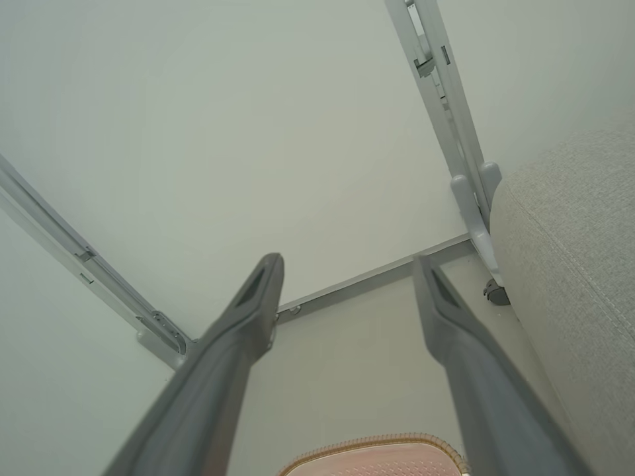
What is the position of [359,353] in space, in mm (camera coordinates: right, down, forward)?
(102, 279, 780)

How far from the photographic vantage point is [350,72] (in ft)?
2.118

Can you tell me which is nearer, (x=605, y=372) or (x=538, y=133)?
(x=605, y=372)

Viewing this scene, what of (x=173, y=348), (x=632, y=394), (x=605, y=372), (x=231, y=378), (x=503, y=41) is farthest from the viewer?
(x=173, y=348)

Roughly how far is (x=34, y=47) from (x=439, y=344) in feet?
3.146

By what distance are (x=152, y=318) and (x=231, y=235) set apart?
0.420 meters

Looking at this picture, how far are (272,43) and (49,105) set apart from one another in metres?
0.528

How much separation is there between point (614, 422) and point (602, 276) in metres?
0.113

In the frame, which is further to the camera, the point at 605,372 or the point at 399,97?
the point at 399,97

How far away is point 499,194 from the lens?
18.41 inches

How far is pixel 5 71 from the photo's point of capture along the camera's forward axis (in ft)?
2.311

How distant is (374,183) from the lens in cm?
75.8

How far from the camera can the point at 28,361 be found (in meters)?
0.691

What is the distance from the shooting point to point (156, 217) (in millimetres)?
869

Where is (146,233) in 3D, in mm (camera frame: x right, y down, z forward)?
(-461, -13, 897)

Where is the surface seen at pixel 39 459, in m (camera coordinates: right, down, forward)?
(-0.552, 0.439, 0.642)

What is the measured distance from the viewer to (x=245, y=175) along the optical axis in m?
0.782

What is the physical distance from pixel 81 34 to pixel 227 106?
12.33 inches

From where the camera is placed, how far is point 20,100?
2.411 feet

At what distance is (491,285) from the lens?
2.194 ft

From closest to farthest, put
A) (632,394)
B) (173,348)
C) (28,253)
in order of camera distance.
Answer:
1. (632,394)
2. (28,253)
3. (173,348)

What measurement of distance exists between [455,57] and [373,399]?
703mm

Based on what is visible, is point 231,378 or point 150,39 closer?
point 231,378
